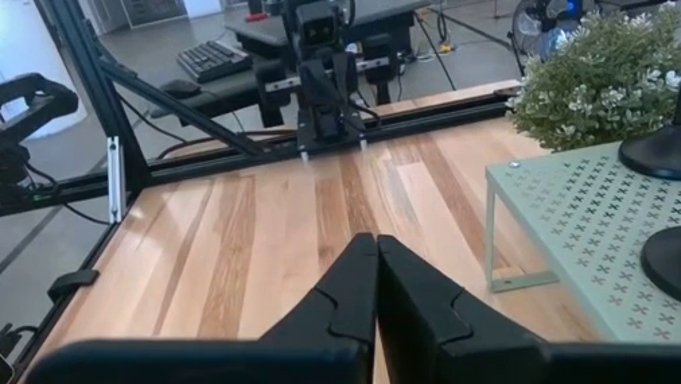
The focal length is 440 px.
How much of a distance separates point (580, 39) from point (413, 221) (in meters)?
0.269

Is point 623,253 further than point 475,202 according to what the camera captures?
No

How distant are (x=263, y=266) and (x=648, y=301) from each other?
0.393m

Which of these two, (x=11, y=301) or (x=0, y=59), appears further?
(x=0, y=59)

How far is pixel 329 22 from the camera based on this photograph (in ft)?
1.851

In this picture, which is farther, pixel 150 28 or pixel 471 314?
pixel 150 28

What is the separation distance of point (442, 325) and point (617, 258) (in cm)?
24.8

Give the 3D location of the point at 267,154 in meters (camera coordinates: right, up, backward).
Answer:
(-0.130, 0.067, -0.766)

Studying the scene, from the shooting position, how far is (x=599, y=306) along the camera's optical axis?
23.2 cm

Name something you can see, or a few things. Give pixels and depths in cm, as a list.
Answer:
- dark desk (395, 11): 111.1 cm
- keyboard (211, 61): 113.3 cm

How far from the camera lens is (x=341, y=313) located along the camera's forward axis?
6.7 centimetres

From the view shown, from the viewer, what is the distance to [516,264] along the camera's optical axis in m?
0.458

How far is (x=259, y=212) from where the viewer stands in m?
0.638

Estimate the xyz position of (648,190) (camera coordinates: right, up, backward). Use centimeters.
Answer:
(21.7, 0.1, -30.9)

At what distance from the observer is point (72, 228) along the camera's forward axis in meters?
0.712

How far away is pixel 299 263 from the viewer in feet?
1.715

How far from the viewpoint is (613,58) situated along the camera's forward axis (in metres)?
0.406

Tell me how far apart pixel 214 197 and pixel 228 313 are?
0.890ft
